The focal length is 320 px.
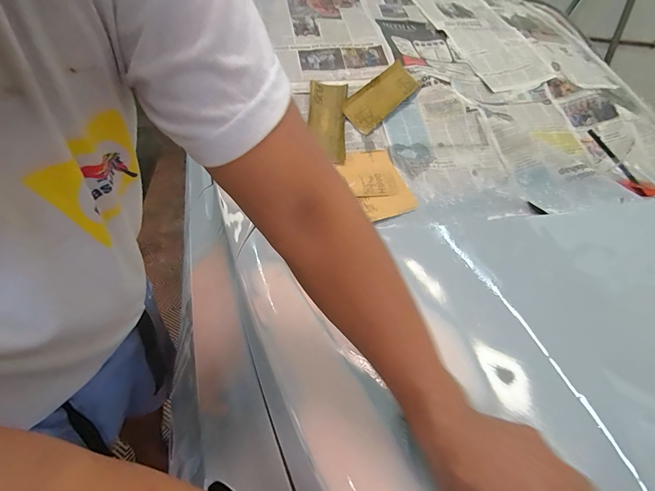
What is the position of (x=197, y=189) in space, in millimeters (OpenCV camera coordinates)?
(-314, -135, 775)

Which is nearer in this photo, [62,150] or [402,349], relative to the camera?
[62,150]

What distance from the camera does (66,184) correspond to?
210 millimetres

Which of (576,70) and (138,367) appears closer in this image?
(138,367)

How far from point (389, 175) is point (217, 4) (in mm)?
528

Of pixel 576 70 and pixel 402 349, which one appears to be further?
pixel 576 70

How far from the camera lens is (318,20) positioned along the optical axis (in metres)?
0.86

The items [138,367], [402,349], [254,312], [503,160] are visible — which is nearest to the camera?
[402,349]

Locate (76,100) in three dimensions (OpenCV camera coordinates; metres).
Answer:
(-0.148, -0.086, 0.189)

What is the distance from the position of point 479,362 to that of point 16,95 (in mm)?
481

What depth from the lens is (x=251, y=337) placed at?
1.442ft

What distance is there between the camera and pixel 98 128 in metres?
0.21

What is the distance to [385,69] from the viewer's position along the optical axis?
795mm

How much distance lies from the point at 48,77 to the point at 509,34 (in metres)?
1.25

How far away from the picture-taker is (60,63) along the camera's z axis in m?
0.17

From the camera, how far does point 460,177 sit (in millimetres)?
697

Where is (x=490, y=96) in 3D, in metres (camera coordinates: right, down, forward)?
(0.430, -0.393, 0.845)

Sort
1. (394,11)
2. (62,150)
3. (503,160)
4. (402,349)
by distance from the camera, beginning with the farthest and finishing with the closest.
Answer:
(394,11) → (503,160) → (402,349) → (62,150)

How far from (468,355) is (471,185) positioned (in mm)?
410

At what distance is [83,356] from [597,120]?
1.22 metres

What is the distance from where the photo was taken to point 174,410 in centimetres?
52.7

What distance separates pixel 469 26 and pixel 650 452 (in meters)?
1.09

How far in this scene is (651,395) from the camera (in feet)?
1.23
